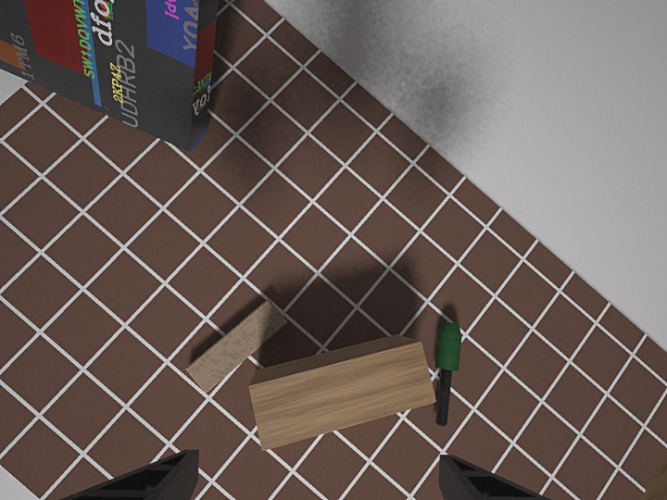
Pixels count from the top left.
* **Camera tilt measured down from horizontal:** 80°
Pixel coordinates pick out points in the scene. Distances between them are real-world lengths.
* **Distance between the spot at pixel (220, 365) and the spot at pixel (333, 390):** 2.5 inches
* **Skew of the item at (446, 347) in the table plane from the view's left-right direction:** 82°
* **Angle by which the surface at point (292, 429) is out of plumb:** 90°
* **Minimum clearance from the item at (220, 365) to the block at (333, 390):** 0.3 inches
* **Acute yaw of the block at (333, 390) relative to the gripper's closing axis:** 15°
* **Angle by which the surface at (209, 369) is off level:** 0°
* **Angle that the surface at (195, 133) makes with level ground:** 90°
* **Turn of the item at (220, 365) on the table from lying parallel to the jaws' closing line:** 42°
